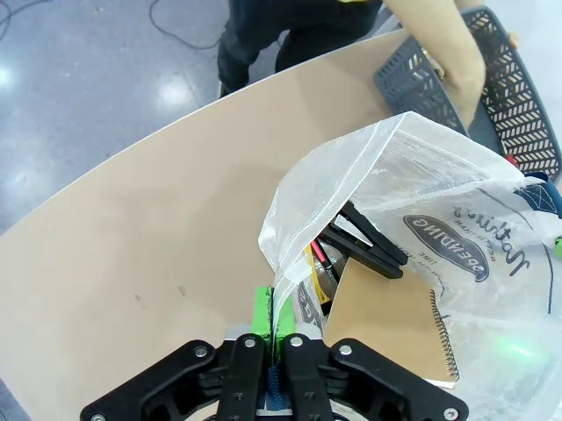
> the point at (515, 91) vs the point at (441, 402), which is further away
From the camera's viewpoint, the farther of the point at (515, 91) and the point at (441, 402) is the point at (515, 91).
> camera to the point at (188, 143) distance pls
The distance between the camera and the point at (188, 143) comes out to 15.1 in.
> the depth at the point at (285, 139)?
The depth of the point at (285, 139) is 16.1 in.
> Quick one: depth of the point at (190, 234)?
Measured from the camera, the point at (190, 234) is 15.1 in away.
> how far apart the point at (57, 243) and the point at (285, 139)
The estimated distance from the point at (285, 139) to the point at (57, 243) is 13.2 in.
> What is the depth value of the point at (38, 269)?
In camera coordinates, the point at (38, 269) has a depth of 13.4 in.
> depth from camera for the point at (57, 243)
From the lens, the point at (57, 243) is about 13.7 in away.
